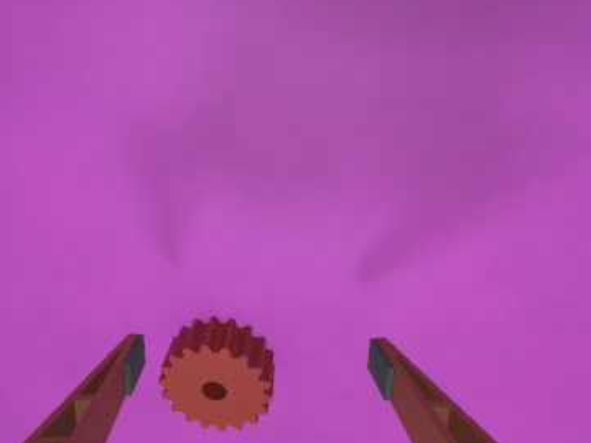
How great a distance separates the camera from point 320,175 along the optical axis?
0.441 feet

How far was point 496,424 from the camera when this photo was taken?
0.180 meters

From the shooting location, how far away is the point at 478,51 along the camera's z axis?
0.395 ft

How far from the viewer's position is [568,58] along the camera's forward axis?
0.399ft

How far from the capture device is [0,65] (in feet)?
0.386

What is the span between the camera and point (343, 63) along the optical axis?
0.395ft

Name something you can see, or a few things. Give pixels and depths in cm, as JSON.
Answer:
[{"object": "gear", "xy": [224, 364], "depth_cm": 14.6}]

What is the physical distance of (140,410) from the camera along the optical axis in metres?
0.184
